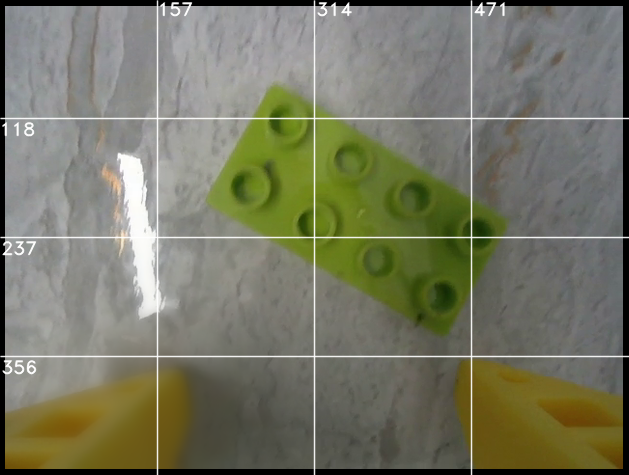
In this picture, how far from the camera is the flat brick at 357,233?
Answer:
8.5 centimetres
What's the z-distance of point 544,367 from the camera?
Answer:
9.8 centimetres
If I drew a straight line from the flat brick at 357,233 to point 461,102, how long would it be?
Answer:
4.5 centimetres
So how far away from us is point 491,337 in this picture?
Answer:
9.7 centimetres
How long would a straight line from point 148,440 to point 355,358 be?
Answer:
4.9 centimetres
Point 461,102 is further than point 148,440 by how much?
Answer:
2.1 centimetres
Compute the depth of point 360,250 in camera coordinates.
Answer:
8.2 centimetres
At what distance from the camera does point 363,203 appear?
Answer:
8.5 centimetres
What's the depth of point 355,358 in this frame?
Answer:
9.5 centimetres
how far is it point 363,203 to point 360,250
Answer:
1.1 centimetres
